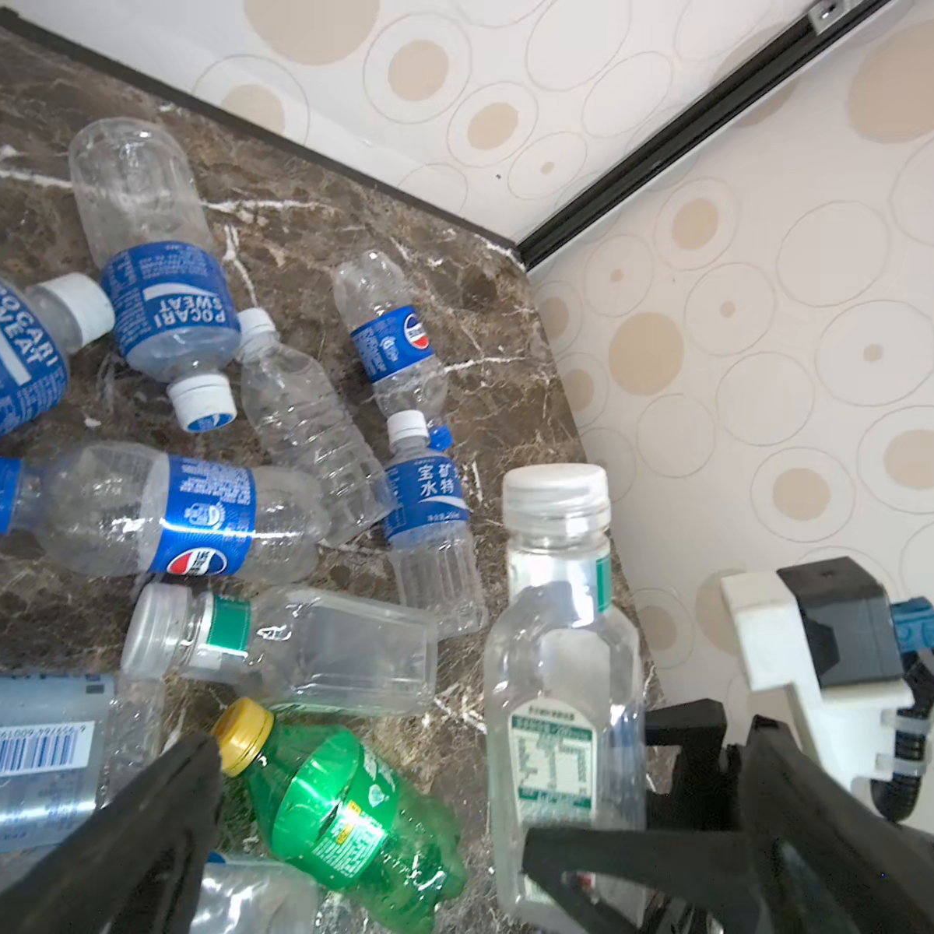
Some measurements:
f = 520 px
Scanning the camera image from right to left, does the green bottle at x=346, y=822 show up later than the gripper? Yes
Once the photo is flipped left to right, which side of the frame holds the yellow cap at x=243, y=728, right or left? Right
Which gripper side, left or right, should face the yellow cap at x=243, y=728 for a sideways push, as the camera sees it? Left
